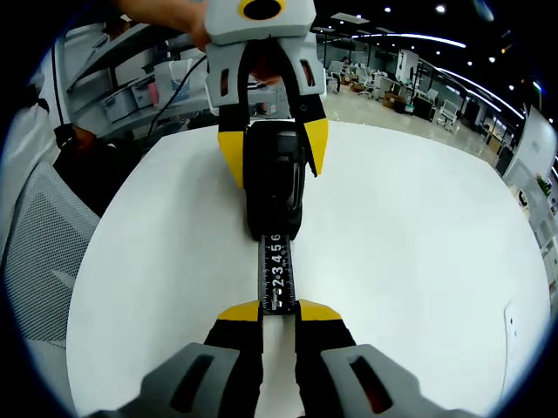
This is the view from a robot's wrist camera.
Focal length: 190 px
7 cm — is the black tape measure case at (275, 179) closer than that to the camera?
nope
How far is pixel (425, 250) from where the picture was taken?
15.4 cm
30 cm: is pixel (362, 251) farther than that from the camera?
nope
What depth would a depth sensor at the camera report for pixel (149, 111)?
72.1 cm
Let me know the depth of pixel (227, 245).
16.2 cm
